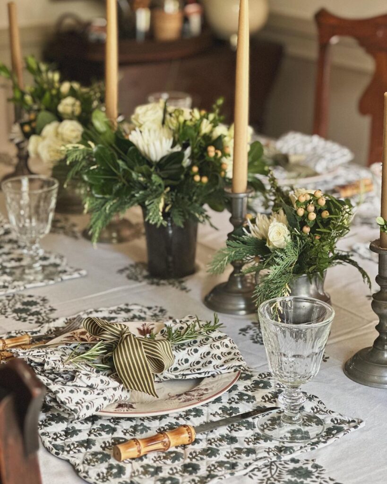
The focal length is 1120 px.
Q: In this image, is the rolled napkin seen at <107, 384> narrower than 0.21 metres?
A: Yep.
Q: How wide do my fingers need to spread to hold the bamboo handle knife seen at <175, 437>?
A: About 0.02 metres.
Q: Measure longest side of the clear glass goblet seen at <293, 362>.
A: About 0.18 metres.
Q: What is the longest measurement of the rolled napkin seen at <107, 384>?
A: About 0.26 metres.
Q: How long is it, the small flower arrangement seen at <158, 165>?
A: About 0.30 metres.
Q: Looking at this picture, how long is the rosemary sprig seen at <170, 334>?
A: About 0.21 metres.
